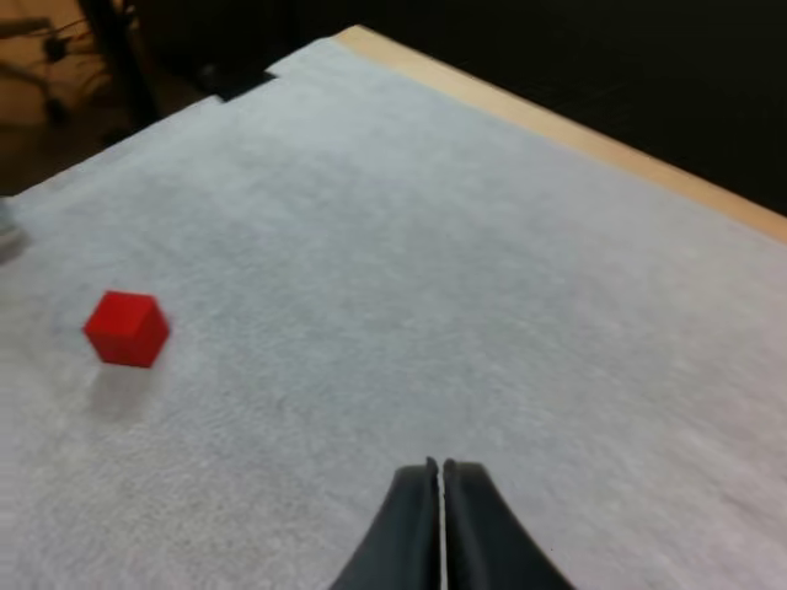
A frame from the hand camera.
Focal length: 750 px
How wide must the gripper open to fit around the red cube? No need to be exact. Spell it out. six centimetres
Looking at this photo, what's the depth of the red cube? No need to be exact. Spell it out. fifty-three centimetres
